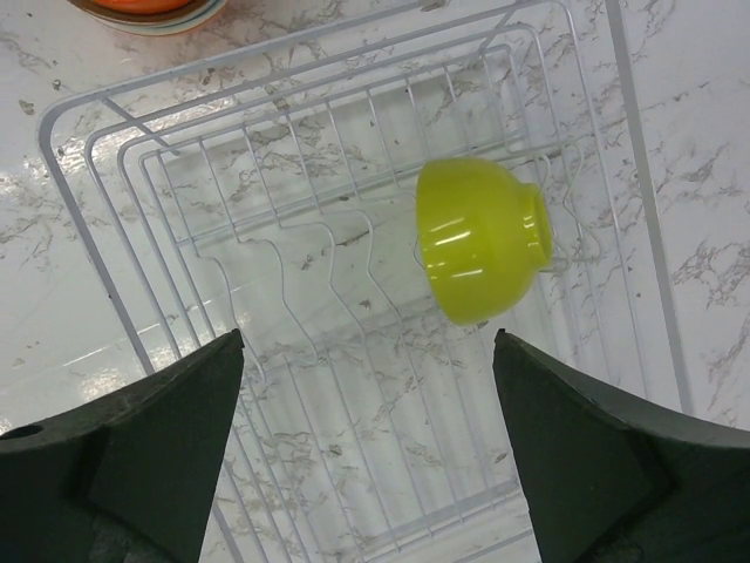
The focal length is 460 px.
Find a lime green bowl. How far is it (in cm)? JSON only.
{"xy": [483, 222], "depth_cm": 26.1}
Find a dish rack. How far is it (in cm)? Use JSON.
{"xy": [236, 184], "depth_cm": 33.8}
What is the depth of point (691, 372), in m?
0.43
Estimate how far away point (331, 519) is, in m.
0.40
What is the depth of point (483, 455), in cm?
41.1
